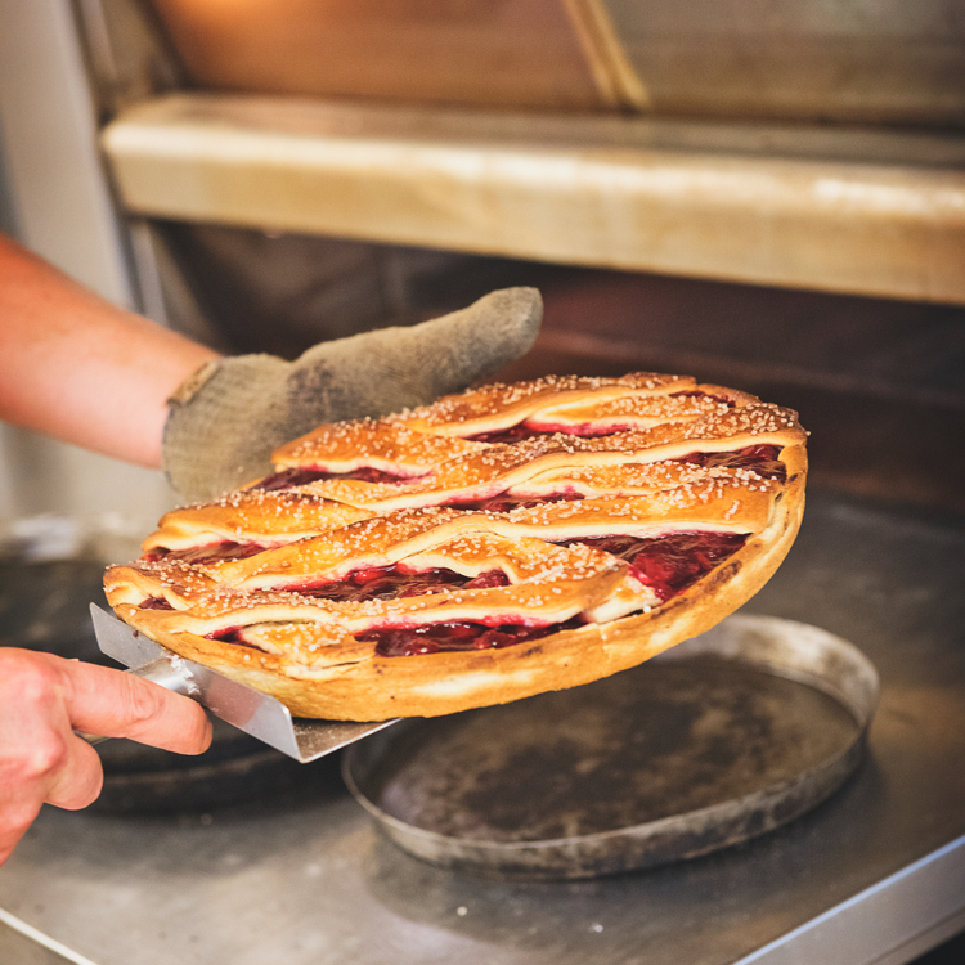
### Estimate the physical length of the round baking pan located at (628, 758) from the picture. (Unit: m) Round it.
0.24 meters.

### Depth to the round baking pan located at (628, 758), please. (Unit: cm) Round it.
82 centimeters.

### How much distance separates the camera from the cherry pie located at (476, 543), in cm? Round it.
67 centimeters.

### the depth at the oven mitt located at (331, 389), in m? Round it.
0.86 meters.

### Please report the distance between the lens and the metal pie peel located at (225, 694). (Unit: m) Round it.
0.63 meters.

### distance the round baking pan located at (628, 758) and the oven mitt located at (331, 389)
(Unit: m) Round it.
0.23 meters.

